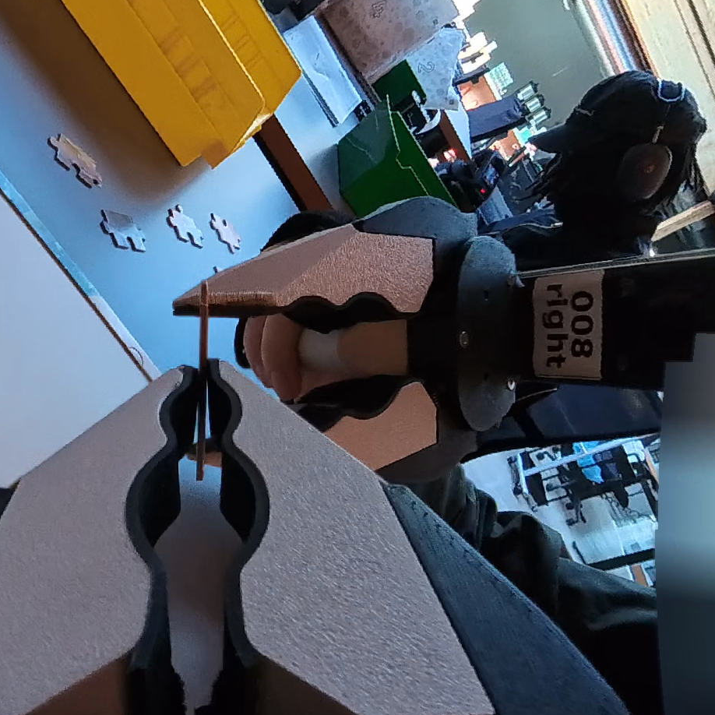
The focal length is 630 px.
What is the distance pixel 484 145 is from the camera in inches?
154.08

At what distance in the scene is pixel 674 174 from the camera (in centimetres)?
62.8

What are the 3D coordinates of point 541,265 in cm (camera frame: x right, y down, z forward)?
(17.6, -8.8, 73.5)

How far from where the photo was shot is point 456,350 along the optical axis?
0.785 ft

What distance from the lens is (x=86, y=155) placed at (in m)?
0.465

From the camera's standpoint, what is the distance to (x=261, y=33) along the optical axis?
28.64 inches

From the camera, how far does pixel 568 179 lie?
66.1cm

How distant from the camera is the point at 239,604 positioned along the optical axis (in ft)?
0.239

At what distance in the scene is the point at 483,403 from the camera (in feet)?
0.836

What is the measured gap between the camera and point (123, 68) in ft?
1.854
